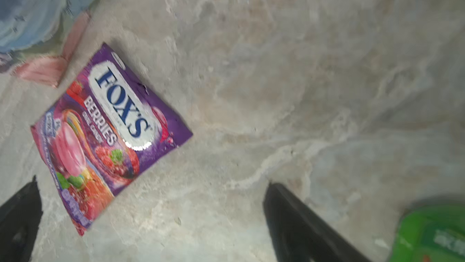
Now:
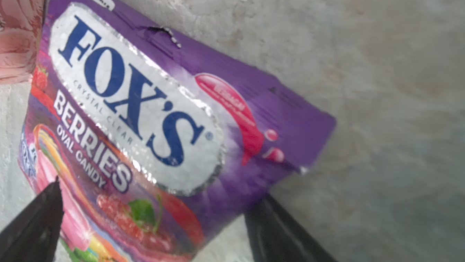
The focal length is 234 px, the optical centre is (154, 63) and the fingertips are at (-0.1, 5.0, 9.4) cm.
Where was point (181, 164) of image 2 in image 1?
[138, 137]
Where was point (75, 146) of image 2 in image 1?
[91, 123]
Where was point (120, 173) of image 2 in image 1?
[112, 137]
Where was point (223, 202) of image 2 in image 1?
[150, 156]
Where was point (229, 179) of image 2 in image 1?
[153, 147]
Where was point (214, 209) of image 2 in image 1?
[146, 158]
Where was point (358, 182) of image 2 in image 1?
[190, 150]
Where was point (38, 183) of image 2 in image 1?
[55, 140]
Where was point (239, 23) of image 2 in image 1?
[165, 87]
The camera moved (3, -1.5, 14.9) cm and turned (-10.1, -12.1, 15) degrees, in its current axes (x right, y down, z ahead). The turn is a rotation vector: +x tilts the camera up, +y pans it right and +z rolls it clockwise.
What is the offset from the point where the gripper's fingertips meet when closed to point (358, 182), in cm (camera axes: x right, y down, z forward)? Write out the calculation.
Match in image 1: (190, 150)
Lens distortion: small
Without the rotation = (190, 150) rotated by (10.1, 12.1, -15) degrees = (257, 91)
Shift in x = 257 - 358 = -101 px
Pixels from centre = 257 - 154 = 103 px
Depth = (focal length * move right - pixels from centre * move ahead) / shift = (234 * 3 - 103 * 14.9) / (-101) = (702 - 1534.7) / (-101) = -832.7 / (-101) = 8.2 cm
Right of the camera: about 7.2 cm
Down from the camera: about 3.9 cm
From the fingertips = (right, down, depth) - fingertips = (7.2, 3.9, 8.2) - (-0.1, 5.0, 9.4) = (7.3, -1.1, -1.2) cm
Would closing now pinch that exact spot? no
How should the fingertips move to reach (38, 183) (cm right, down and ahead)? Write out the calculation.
Match in image 1: (55, 140)
Lens distortion: small
Without the rotation = (55, 140) rotated by (10.1, 12.1, -15) degrees = (127, 108)
Shift in x = 127 - 38 = 89 px
Pixels from centre = 127 - 154 = -27 px
Depth = (focal length * move right - pixels from centre * move ahead) / shift = (234 * 3 - (-27) * 14.9) / 89 = (702 - (-402.3)) / 89 = 1104.3 / 89 = 12.4 cm
Right of the camera: about -6.1 cm
Down from the camera: about 6.0 cm
From the fingertips = (right, down, depth) - fingertips = (-6.1, 6.0, 12.4) - (-0.1, 5.0, 9.4) = (-6.0, 1.0, 3.0) cm
Would closing now pinch that exact spot? no
